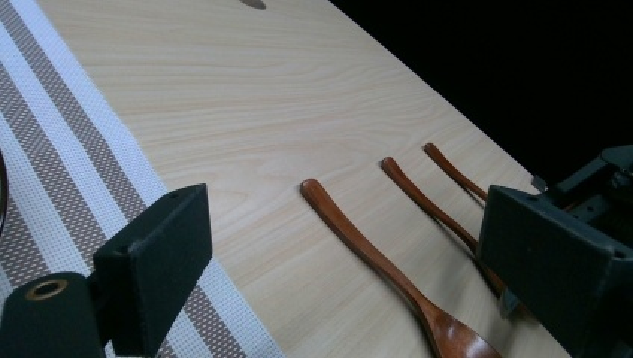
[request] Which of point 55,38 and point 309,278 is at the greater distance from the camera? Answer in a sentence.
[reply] Between point 55,38 and point 309,278, the object deeper in the scene is point 55,38.
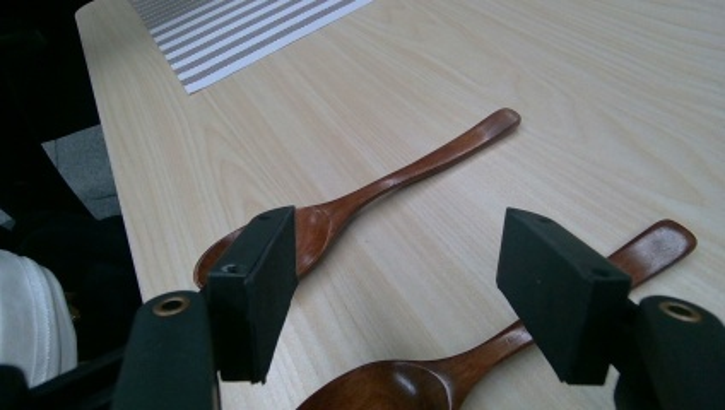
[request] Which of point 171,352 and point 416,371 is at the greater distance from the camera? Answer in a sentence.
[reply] Between point 171,352 and point 416,371, the object deeper in the scene is point 416,371.
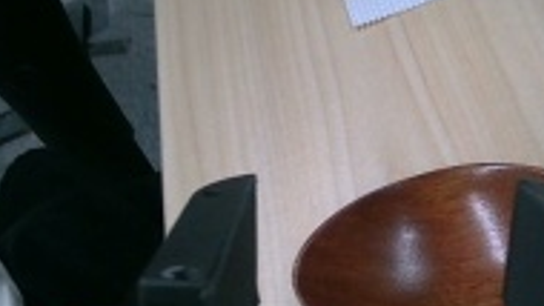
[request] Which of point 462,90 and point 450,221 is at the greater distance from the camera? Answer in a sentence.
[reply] Between point 462,90 and point 450,221, the object deeper in the scene is point 462,90.
